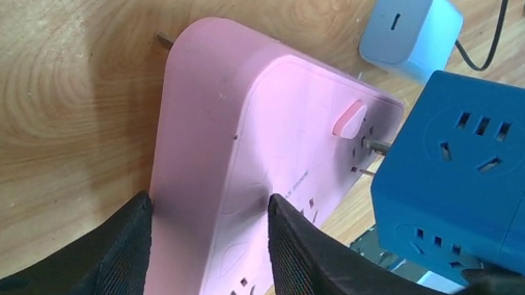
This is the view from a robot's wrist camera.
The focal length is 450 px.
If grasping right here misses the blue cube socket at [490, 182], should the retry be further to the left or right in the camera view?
Right

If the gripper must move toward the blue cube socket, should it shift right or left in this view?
Right

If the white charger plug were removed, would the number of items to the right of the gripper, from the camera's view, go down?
Yes

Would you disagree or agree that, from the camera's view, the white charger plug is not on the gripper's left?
Agree

